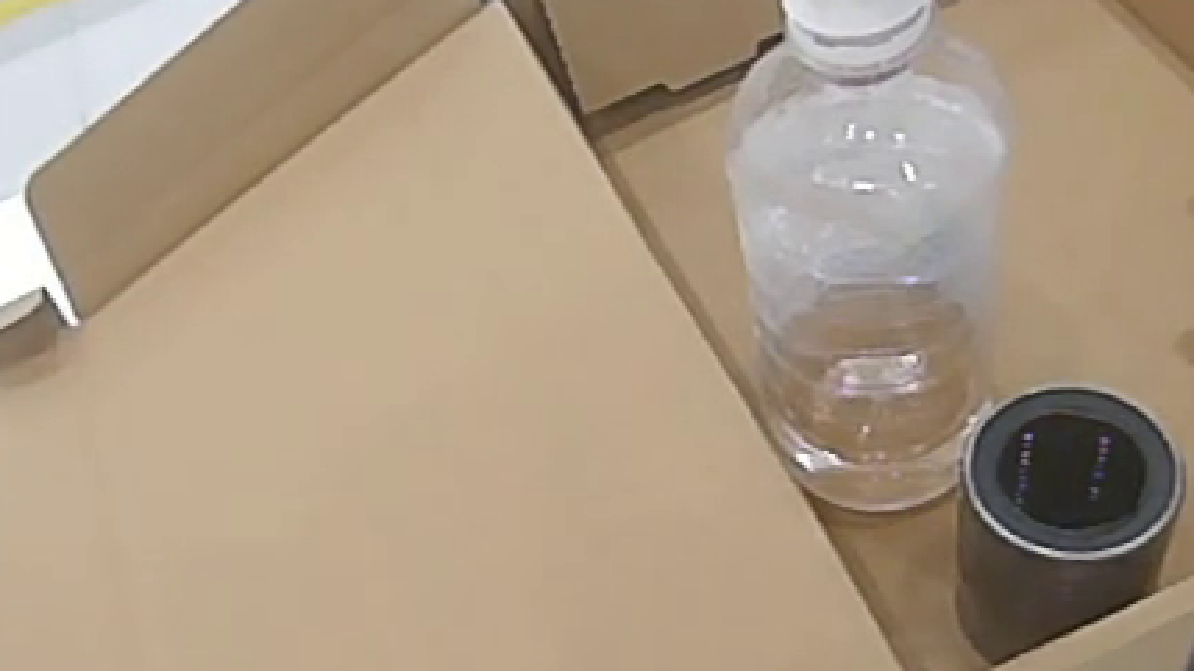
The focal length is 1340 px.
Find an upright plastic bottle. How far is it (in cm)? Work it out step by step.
Pixel: (866, 246)
Opposite edges: (733, 203), (1003, 203)
Apparent span = 1003 - 733 = 270 px
Actual span ≈ 6.2 cm
Depth = focal length × actual span / apparent span = 1340 × 6.2 / 270 = 30.8 cm
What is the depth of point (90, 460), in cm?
47.3
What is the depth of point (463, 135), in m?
0.451
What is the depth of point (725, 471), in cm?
34.7
